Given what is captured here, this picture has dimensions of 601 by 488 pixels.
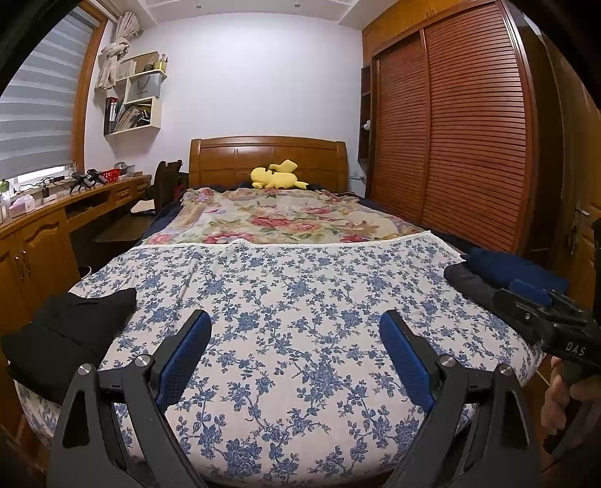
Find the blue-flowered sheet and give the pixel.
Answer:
(300, 300)

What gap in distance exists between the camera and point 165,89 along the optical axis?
151.2 centimetres

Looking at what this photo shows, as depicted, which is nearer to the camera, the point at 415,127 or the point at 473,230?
the point at 473,230

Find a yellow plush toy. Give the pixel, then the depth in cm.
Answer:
(274, 178), 177.2 cm

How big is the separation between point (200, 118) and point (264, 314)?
1.983 metres

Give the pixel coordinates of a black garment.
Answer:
(64, 338)

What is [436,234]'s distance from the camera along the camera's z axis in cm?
96.2

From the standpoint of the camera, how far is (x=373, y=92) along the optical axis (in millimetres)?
1515

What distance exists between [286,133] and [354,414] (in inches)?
83.03

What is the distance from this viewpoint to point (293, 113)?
185.0cm

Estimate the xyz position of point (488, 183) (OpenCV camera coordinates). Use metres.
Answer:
(0.839, -0.297, 0.710)

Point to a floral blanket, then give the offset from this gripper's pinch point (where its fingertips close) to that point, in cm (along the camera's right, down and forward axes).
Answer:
(286, 222), offset (-4.6, -18.8, 105.6)

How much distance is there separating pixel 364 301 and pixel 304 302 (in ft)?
0.484

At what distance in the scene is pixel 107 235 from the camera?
1.123 m

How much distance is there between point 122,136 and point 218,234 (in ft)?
5.872

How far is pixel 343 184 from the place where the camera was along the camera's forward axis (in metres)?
2.072

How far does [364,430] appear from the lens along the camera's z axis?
22.7 centimetres

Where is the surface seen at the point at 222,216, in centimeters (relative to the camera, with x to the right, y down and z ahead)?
(-39.6, -19.5, 122.5)

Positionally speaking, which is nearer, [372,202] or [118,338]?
[118,338]

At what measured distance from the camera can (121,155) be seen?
163.5 cm

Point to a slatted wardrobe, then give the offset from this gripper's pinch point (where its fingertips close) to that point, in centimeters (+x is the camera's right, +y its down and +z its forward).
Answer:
[470,142], offset (82.1, -54.8, 63.3)
